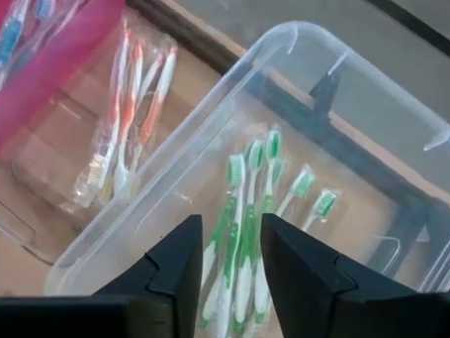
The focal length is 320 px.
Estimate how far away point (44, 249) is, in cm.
32.1
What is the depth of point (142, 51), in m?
0.356
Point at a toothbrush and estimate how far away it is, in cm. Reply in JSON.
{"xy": [254, 158], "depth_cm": 32.9}
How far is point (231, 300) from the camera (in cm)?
30.6
